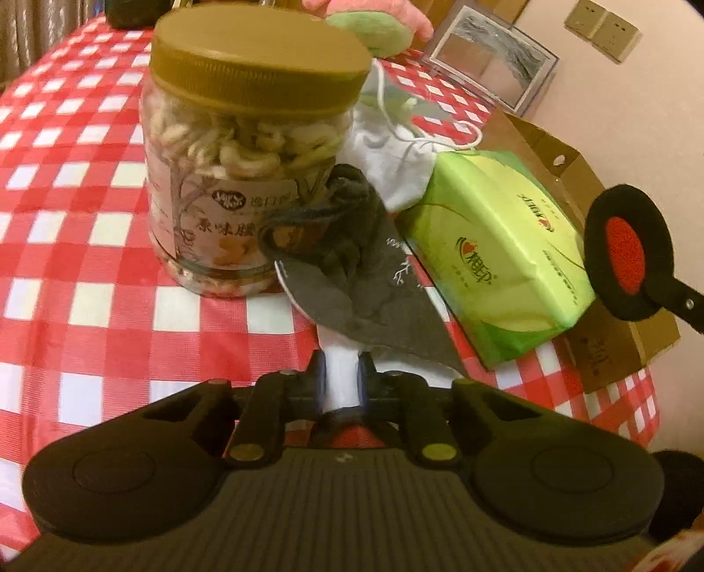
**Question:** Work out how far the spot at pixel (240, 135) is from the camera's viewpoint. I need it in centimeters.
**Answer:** ~10.1 centimeters

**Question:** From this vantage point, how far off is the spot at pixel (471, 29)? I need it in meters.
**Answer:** ~0.433 meters

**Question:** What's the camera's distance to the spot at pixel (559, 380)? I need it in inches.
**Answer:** ~8.7 inches

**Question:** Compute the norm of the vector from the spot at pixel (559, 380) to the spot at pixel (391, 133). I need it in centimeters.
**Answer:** ~23.4 centimeters

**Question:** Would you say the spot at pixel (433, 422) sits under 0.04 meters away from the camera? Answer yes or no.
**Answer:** No

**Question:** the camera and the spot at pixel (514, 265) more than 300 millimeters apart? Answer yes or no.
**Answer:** No

